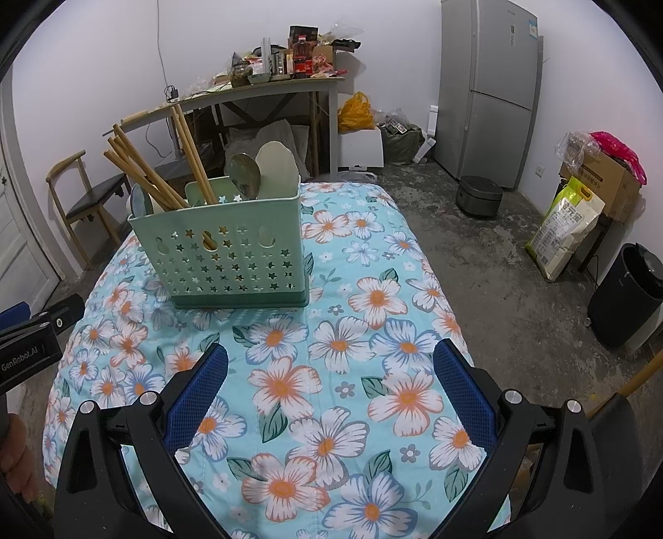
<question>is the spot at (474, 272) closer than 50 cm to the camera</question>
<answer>no</answer>
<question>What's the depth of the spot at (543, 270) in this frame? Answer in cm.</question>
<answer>96 cm</answer>
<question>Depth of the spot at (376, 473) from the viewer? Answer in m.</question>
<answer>0.16 m</answer>
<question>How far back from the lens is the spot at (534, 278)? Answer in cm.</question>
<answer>98 cm</answer>
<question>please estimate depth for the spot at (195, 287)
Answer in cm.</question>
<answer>27 cm</answer>
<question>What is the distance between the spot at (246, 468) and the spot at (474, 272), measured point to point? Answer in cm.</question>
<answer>115 cm</answer>
